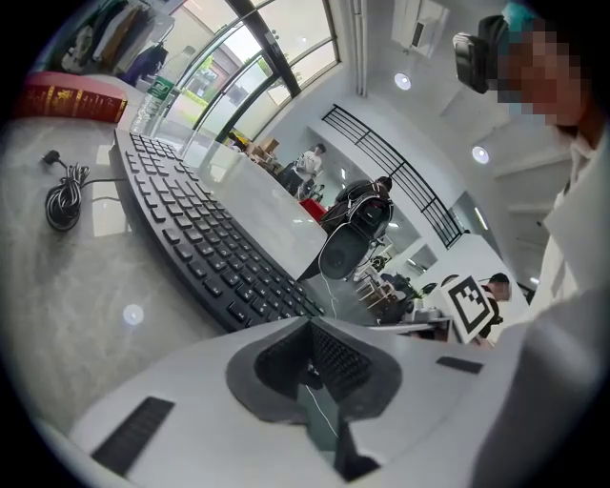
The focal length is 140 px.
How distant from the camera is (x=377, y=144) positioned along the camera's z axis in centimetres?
376.4

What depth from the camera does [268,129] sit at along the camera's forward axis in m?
3.275

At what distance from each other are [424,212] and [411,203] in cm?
62.8

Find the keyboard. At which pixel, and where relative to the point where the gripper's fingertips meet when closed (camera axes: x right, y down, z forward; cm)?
[191, 229], offset (-12.4, -7.0, 1.0)

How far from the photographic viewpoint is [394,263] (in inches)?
172.19

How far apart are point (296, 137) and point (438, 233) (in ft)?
18.383

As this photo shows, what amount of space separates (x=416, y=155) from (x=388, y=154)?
1001mm

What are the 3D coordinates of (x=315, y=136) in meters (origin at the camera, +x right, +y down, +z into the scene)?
(0.270, -3.888, 4.397)

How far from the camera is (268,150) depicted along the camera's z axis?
3384mm

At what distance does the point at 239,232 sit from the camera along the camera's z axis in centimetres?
18.8

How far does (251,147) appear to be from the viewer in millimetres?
3151

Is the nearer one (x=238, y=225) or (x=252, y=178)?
(x=238, y=225)

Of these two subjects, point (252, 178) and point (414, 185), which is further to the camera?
point (414, 185)

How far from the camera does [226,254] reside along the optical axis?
13.7cm

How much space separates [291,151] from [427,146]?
468.2 centimetres

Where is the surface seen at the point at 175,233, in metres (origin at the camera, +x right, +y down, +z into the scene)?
(-0.119, -0.011, 0.104)

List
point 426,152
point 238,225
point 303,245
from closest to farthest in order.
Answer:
point 238,225, point 303,245, point 426,152

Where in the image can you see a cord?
(64, 202)

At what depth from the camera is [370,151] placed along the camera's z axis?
386.5 centimetres
